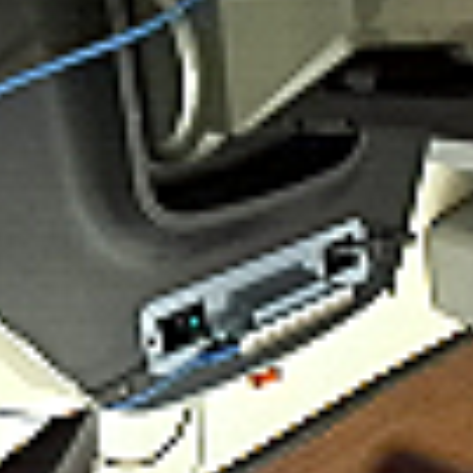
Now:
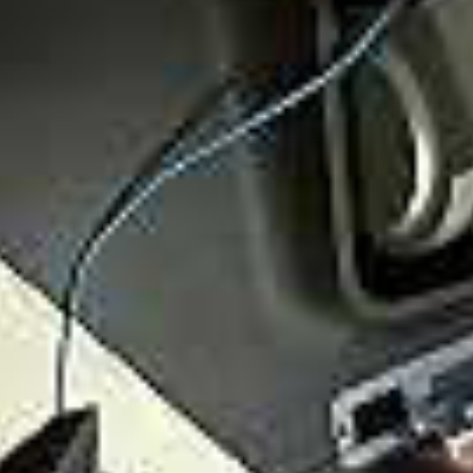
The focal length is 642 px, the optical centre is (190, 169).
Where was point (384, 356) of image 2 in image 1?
[186, 271]
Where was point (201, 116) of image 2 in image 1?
[11, 52]
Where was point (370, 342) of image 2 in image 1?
[173, 257]
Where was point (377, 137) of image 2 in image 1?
[156, 56]
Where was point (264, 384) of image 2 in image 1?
[76, 293]
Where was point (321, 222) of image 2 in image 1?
[119, 140]
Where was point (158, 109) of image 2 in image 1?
out of view
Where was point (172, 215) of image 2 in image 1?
out of view
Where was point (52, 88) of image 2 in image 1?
out of view
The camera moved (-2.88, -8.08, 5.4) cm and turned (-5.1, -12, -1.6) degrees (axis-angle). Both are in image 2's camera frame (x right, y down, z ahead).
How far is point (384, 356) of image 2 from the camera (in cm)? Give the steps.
In image 1: (186, 271)
Lens distortion: small
Without the rotation = (186, 271) rotated by (5.1, 12, 1.6) degrees = (320, 216)
Disparity in y = 216 - 356 = -140 px
Pixels from centre = 216 - 169 = 47 px
Depth = (focal length × move down - pixels from centre × move ahead) / disparity = (642 × (-8.08) - 47 × 5.4) / (-140) = (-5187.36 - 253.8) / (-140) = -5441.16 / (-140) = 38.9 cm
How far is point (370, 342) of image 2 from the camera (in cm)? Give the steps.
In image 1: (173, 257)
Lens distortion: small
Without the rotation = (173, 257) rotated by (5.1, 12, 1.6) degrees = (307, 201)
Disparity in y = 201 - 342 = -141 px
Pixels from centre = 201 - 169 = 32 px
Depth = (focal length × move down - pixels from centre × move ahead) / disparity = (642 × (-8.08) - 32 × 5.4) / (-141) = (-5187.36 - 172.8) / (-141) = -5360.16 / (-141) = 38.0 cm
